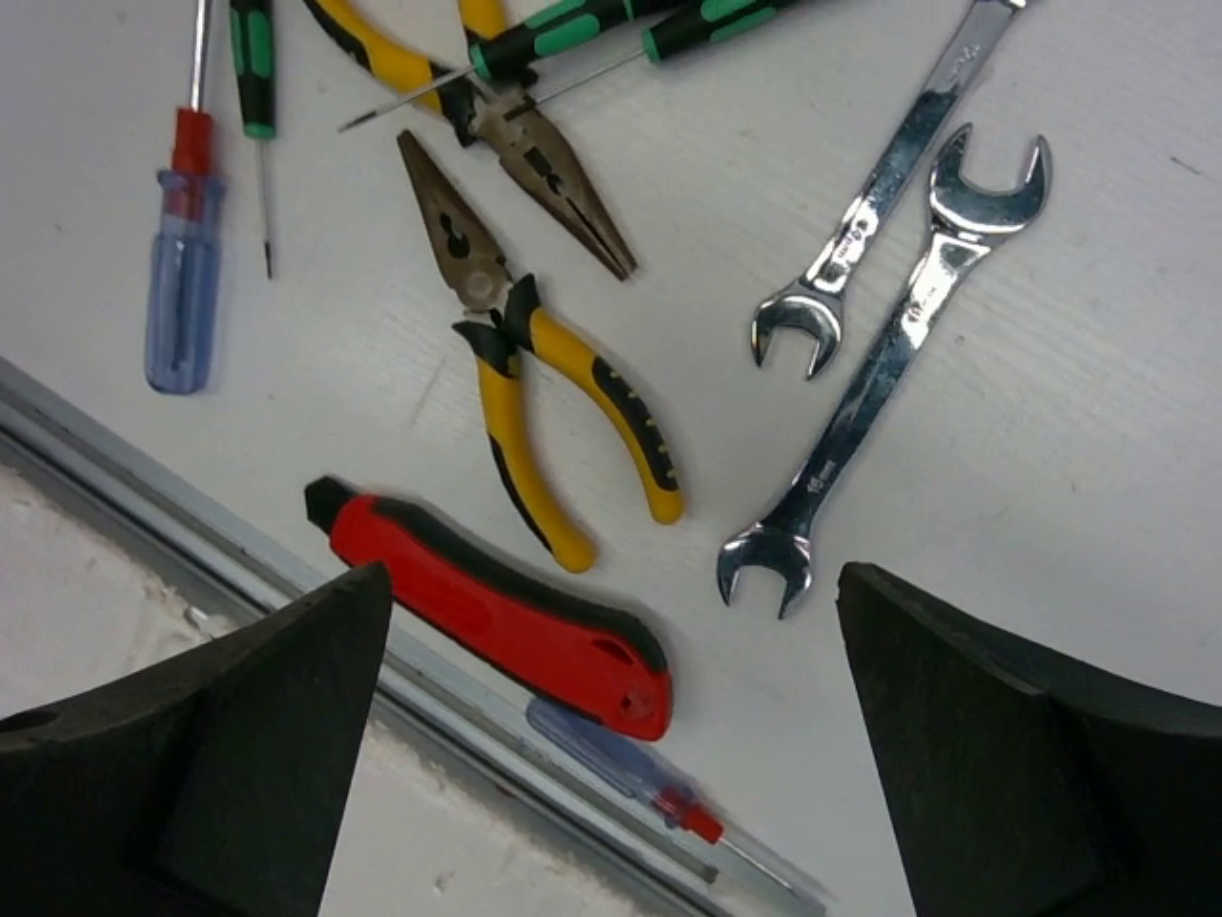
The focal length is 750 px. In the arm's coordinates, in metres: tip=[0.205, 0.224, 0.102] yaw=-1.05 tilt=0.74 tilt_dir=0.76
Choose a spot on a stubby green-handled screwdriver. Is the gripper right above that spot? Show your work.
Stubby green-handled screwdriver: pixel (562, 27)
Going straight down, the gripper lands at: (680, 493)
Gap right in the image: about -0.033 m
Gap up in the image: about 0.143 m
Image right, in the arm's axes = (cos(yaw), sin(yaw)) = (cos(-1.05), sin(-1.05)) = (0.498, -0.867)
Image up, in the arm's axes = (-sin(yaw), cos(yaw)) = (0.867, 0.498)
Move = gap right * image right + gap up * image up = -0.033 * (0.498, -0.867) + 0.143 * (0.867, 0.498) = (0.108, 0.100) m
Goal = tip + move = (0.205, 0.224) + (0.108, 0.100) = (0.313, 0.324) m
Length of the move = sqrt(0.108^2 + 0.100^2) = 0.147 m
Lined up (within 0.02 m)? 0.147 >= 0.02, so no
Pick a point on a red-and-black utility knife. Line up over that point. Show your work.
Red-and-black utility knife: pixel (583, 654)
Going straight down, the gripper lands at: (680, 493)
Gap right in the image: about -0.032 m
Gap up in the image: about -0.056 m
Image right, in the arm's axes = (cos(yaw), sin(yaw)) = (cos(-1.05), sin(-1.05)) = (0.498, -0.867)
Image up, in the arm's axes = (-sin(yaw), cos(yaw)) = (0.867, 0.498)
Move = gap right * image right + gap up * image up = -0.032 * (0.498, -0.867) + (-0.056) * (0.867, 0.498) = (-0.064, 0.000) m
Goal = tip + move = (0.205, 0.224) + (-0.064, 0.000) = (0.141, 0.224) m
Length of the move = sqrt((-0.064)^2 + 0.000^2) = 0.064 m
Already lined up (within 0.02 m)? 0.064 >= 0.02, so no
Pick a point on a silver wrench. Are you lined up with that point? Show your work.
Silver wrench: pixel (974, 218)
Going straight down, the gripper lands at: (680, 493)
Gap right in the image: about 0.090 m
Gap up in the image: about 0.085 m
Image right, in the arm's axes = (cos(yaw), sin(yaw)) = (cos(-1.05), sin(-1.05)) = (0.498, -0.867)
Image up, in the arm's axes = (-sin(yaw), cos(yaw)) = (0.867, 0.498)
Move = gap right * image right + gap up * image up = 0.090 * (0.498, -0.867) + 0.085 * (0.867, 0.498) = (0.119, -0.036) m
Goal = tip + move = (0.205, 0.224) + (0.119, -0.036) = (0.324, 0.188) m
Length of the move = sqrt(0.119^2 + (-0.036)^2) = 0.124 m
Lined up (within 0.02 m)? 0.124 >= 0.02, so no
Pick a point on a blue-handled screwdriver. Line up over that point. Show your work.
Blue-handled screwdriver: pixel (180, 319)
Going straight down, the gripper lands at: (680, 493)
Gap right in the image: about -0.186 m
Gap up in the image: about 0.062 m
Image right, in the arm's axes = (cos(yaw), sin(yaw)) = (cos(-1.05), sin(-1.05)) = (0.498, -0.867)
Image up, in the arm's axes = (-sin(yaw), cos(yaw)) = (0.867, 0.498)
Move = gap right * image right + gap up * image up = -0.186 * (0.498, -0.867) + 0.062 * (0.867, 0.498) = (-0.039, 0.192) m
Goal = tip + move = (0.205, 0.224) + (-0.039, 0.192) = (0.166, 0.416) m
Length of the move = sqrt((-0.039)^2 + 0.192^2) = 0.196 m
Already lined up (within 0.02 m)? 0.196 >= 0.02, so no
